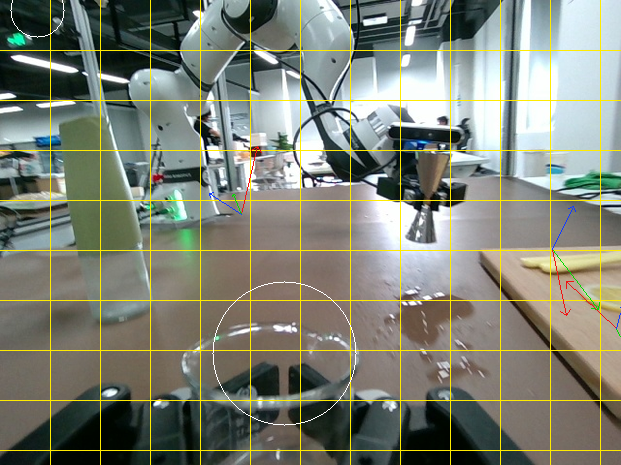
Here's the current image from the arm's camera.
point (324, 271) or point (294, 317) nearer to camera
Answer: point (294, 317)
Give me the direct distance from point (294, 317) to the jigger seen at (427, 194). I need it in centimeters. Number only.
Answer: 24.0
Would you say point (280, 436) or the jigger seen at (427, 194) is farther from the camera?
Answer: jigger seen at (427, 194)
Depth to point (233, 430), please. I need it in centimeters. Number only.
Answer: 10.3
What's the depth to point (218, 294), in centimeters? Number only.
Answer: 50.0
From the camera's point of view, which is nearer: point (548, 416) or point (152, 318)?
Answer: point (548, 416)
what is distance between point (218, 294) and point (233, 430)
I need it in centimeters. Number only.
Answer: 41.1
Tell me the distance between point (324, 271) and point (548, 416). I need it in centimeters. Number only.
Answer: 34.9
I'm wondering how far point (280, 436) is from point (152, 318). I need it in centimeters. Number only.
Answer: 38.8
